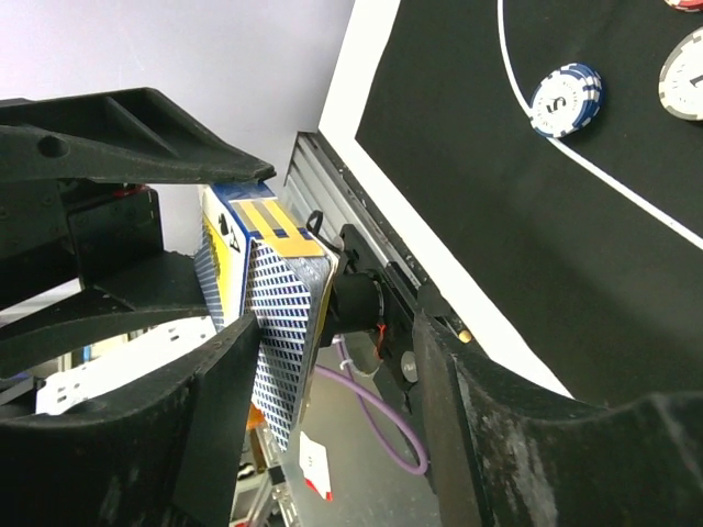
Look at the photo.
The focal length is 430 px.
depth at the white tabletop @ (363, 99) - 48.2 cm
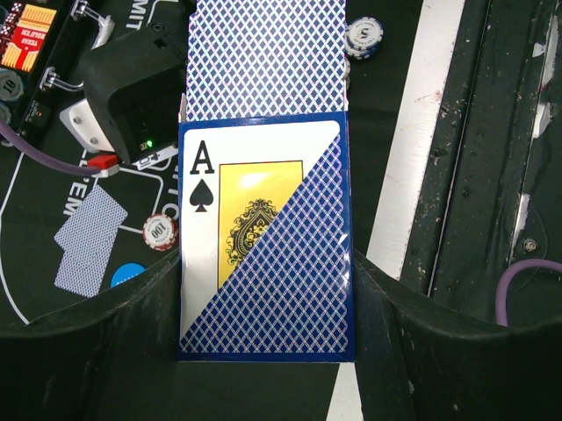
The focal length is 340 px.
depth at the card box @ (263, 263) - 12.2 cm
